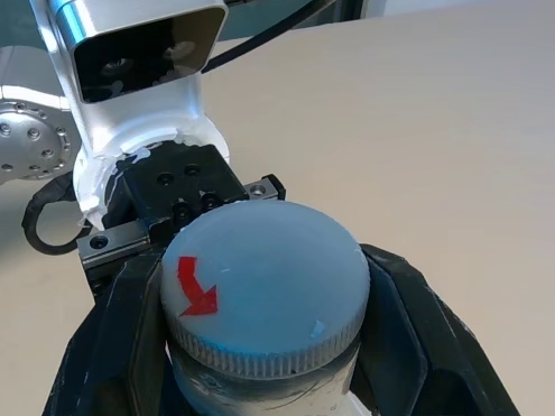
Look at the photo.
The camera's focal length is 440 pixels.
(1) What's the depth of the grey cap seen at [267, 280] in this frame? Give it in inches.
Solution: ~4 in.
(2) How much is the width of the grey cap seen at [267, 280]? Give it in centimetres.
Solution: ~5 cm.
